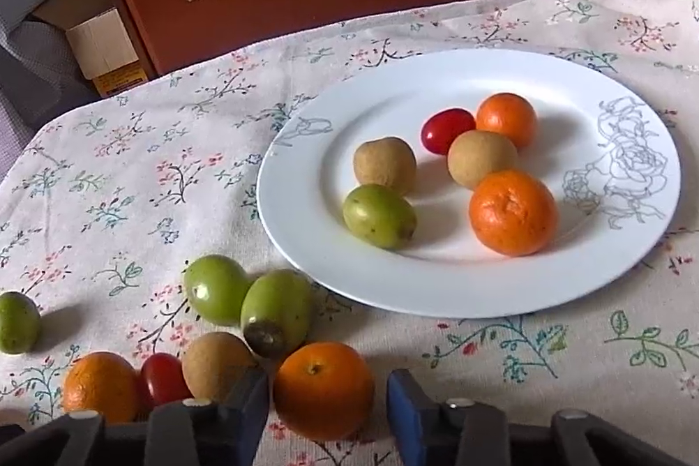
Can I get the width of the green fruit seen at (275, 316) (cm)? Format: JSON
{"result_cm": 2.5}
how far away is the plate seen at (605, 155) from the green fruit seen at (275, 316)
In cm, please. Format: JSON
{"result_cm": 17.0}
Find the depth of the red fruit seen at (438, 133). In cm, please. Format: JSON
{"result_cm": 24.0}
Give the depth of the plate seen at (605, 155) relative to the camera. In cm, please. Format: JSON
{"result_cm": 22.0}
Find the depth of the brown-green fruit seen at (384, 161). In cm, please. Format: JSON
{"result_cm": 22.0}
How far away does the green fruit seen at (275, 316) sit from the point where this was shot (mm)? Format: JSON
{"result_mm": 183}
